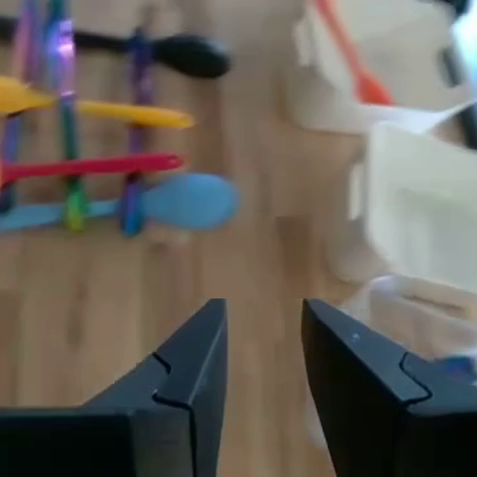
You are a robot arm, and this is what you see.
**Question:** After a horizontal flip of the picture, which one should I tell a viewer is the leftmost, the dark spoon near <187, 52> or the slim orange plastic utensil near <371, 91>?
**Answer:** the slim orange plastic utensil

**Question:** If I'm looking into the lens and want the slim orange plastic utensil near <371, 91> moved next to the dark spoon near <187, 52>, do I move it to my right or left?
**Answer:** right

